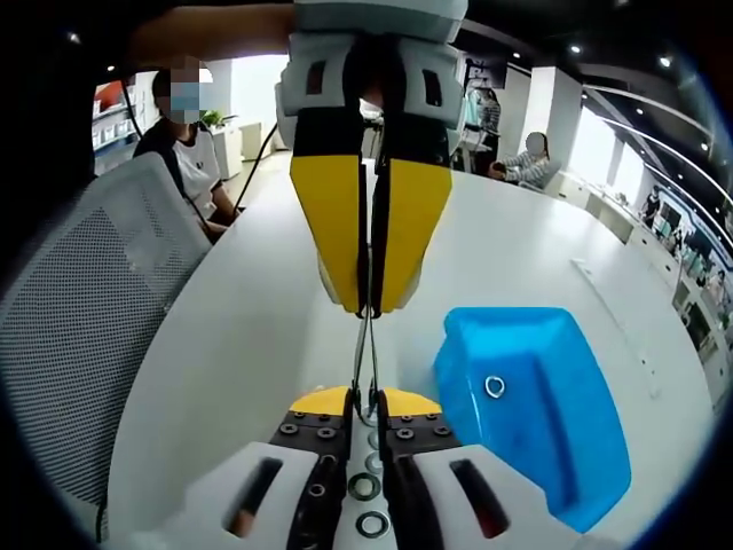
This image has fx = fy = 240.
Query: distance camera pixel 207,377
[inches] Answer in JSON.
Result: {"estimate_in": 5.5}
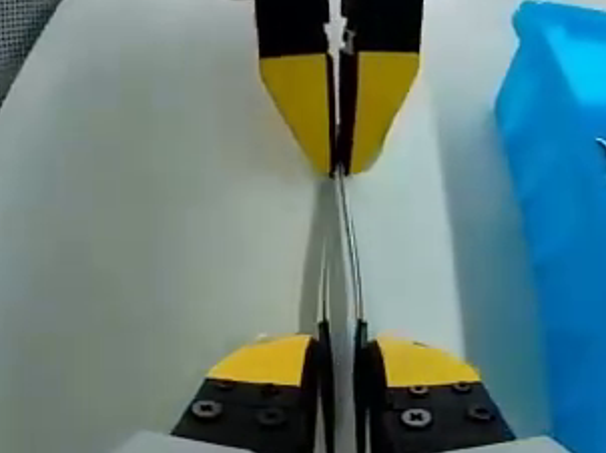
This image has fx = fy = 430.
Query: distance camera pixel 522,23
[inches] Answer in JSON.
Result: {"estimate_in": 4.7}
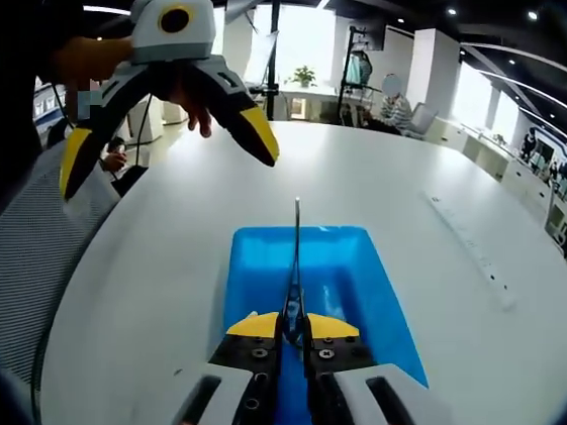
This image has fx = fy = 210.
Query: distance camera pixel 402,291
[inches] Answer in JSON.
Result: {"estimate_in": 7.6}
